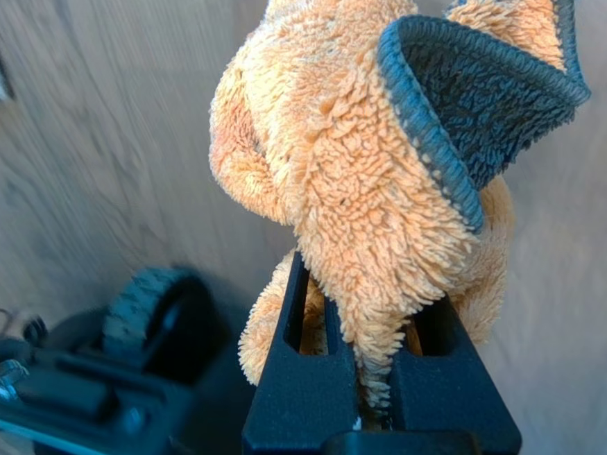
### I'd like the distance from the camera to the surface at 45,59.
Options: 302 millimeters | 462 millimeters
462 millimeters

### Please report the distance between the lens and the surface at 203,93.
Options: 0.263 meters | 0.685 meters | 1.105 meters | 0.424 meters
0.424 meters

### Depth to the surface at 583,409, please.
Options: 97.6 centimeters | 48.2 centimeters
48.2 centimeters

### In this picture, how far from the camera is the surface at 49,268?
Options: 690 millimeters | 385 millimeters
690 millimeters

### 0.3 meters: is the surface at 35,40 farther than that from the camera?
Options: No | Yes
Yes

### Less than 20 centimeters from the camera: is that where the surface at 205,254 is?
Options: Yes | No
No

